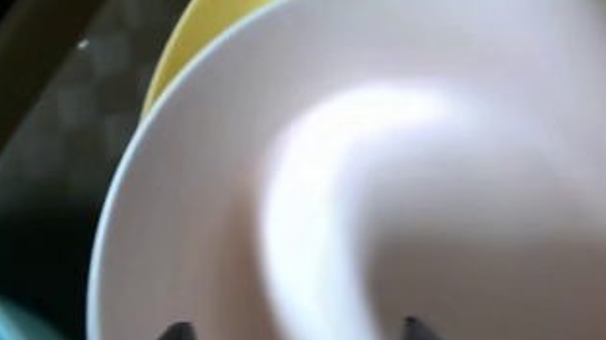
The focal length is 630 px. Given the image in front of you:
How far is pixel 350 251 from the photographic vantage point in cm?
14.8

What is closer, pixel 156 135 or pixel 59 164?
pixel 156 135

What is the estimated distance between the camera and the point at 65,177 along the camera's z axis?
0.585ft

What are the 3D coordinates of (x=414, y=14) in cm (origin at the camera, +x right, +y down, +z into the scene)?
(2.3, -3.3, 13.2)

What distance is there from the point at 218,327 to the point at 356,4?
7.4 centimetres

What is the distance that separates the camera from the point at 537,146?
146 mm

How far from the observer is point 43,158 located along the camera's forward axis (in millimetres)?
180

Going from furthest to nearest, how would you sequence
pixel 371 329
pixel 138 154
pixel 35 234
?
pixel 35 234 → pixel 371 329 → pixel 138 154

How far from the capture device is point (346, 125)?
14.6cm

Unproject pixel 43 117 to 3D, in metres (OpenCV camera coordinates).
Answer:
(-0.077, -0.016, 0.183)

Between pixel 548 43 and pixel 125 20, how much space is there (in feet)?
0.392

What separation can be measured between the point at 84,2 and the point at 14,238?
7.3 cm

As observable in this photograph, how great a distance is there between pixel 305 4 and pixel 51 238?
0.333 feet

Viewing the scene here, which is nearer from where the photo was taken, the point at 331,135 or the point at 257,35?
the point at 257,35

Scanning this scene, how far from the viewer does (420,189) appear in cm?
14.8

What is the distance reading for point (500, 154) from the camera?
0.481ft

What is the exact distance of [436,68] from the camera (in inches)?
5.55

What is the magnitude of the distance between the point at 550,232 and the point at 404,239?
3.3cm

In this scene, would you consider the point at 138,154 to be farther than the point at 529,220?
No

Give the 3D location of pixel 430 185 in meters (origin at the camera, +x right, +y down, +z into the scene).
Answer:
(0.029, 0.003, 0.148)

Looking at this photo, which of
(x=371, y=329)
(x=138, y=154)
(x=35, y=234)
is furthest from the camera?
(x=35, y=234)

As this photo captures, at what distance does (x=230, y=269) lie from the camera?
5.53 inches

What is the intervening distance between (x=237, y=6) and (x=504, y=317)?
10.1 cm
